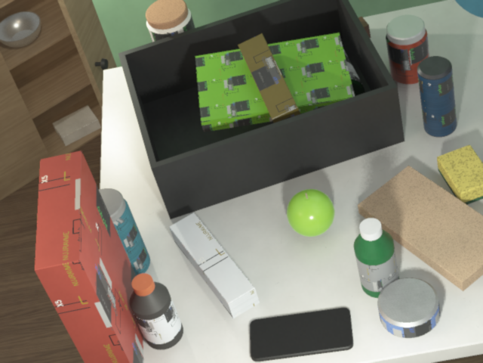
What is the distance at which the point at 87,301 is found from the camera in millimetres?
1400

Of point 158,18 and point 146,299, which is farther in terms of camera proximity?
point 158,18

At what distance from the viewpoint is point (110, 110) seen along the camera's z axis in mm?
1989

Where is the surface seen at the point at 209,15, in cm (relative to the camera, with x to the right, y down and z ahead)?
(-6.4, -32.8, 218.9)

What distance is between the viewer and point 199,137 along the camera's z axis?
189.1 cm

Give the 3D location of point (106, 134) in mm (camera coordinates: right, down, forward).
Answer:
(-238, -82, 1947)

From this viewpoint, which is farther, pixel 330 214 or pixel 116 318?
pixel 330 214

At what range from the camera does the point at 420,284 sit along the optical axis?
1.548m

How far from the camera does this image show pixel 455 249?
1.593 metres

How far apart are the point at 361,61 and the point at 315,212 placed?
35.3cm

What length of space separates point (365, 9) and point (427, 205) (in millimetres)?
664

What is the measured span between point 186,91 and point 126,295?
524mm

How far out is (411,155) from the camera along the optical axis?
1.767 m

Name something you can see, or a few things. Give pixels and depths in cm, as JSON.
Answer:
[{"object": "book", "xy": [299, 69], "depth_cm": 180.5}, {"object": "jar", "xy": [406, 48], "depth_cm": 181.4}]

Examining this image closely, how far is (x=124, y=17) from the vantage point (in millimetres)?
2178

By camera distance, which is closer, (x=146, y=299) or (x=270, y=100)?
(x=146, y=299)

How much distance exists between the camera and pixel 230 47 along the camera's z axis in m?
1.941

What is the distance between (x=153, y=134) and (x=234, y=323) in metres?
0.445
